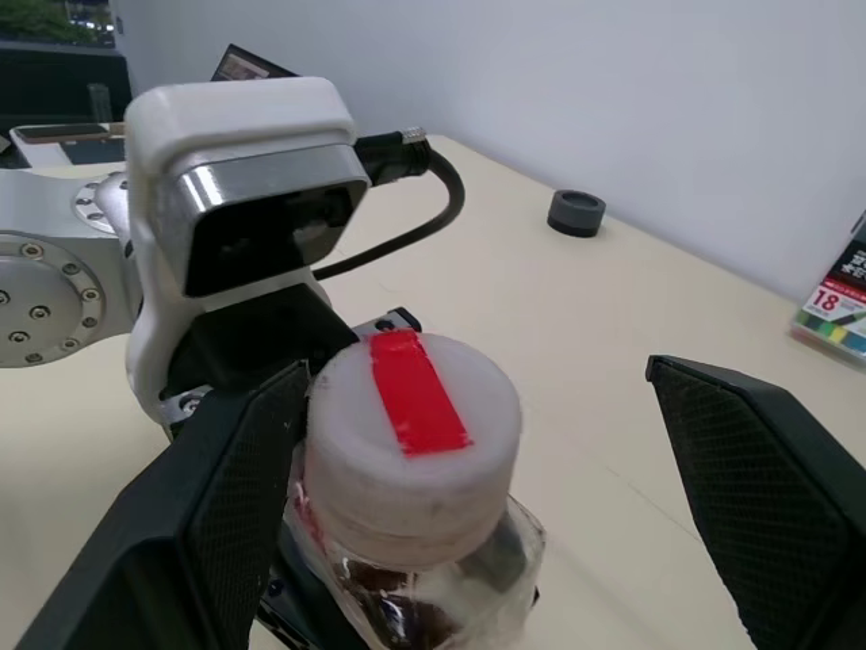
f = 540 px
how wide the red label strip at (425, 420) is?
1.2 cm
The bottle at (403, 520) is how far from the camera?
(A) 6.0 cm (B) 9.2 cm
B
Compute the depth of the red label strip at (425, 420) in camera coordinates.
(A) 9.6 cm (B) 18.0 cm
A
